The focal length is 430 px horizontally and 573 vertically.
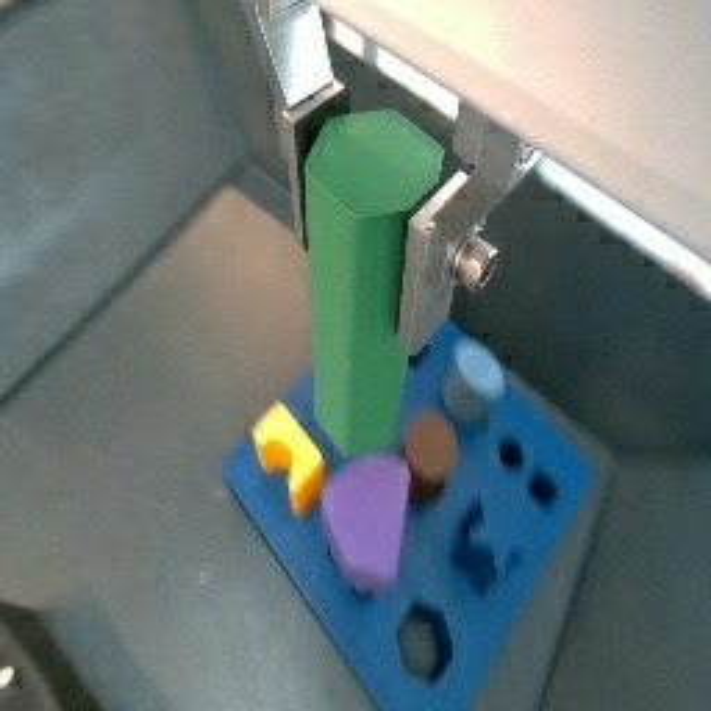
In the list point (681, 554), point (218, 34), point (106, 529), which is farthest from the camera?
point (218, 34)

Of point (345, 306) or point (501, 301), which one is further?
point (501, 301)

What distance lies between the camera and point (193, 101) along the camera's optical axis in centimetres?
52.6

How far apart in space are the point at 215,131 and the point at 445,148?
0.983ft

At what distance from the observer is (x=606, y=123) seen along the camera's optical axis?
2.43 inches

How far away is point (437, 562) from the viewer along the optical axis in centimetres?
34.2

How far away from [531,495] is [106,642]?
0.378 meters

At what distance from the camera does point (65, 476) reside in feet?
1.328

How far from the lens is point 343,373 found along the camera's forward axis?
155mm

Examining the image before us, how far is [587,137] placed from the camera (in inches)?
2.53

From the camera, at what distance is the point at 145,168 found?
1.634ft

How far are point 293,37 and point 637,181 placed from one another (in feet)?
0.311

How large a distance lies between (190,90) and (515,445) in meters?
0.477

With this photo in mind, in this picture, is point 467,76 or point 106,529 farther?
point 106,529

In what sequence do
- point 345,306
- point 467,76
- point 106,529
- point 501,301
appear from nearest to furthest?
point 467,76
point 345,306
point 106,529
point 501,301

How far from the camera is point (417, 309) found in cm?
12.5

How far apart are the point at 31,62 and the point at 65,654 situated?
1.382 feet

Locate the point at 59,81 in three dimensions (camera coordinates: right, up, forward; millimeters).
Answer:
(-299, 213, 446)

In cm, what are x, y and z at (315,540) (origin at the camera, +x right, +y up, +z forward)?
(-2.6, -11.0, 34.5)

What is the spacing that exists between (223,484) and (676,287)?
0.403 metres

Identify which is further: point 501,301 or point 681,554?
point 501,301

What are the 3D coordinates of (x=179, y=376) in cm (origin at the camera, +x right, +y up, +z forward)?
(-17.5, -1.6, 44.9)

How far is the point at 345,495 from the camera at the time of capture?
0.257 metres
